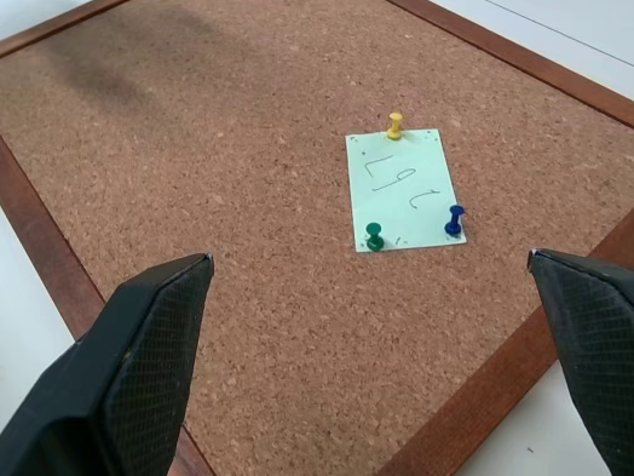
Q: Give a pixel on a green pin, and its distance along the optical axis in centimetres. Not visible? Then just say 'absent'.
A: (375, 238), 21.8 centimeters
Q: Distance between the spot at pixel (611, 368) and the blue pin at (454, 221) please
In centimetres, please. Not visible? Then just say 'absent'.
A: 14.8 centimeters.
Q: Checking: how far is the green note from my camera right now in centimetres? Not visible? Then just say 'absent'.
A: 23.5 centimeters.
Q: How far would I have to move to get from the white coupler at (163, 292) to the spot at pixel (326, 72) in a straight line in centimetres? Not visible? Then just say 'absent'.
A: absent
